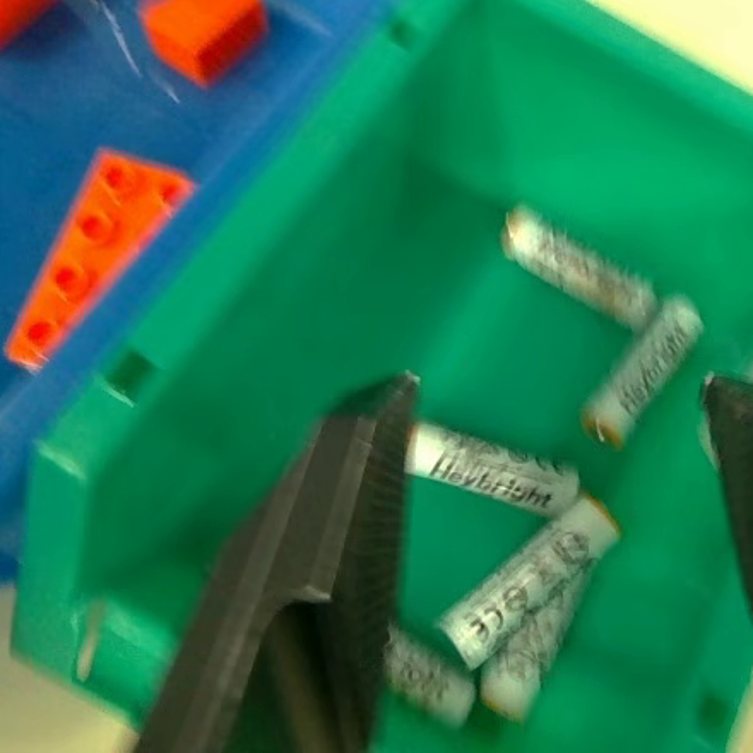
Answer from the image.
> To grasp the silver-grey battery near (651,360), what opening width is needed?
Approx. 0.015 meters.
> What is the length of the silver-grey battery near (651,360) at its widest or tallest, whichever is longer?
Approx. 0.055 meters.
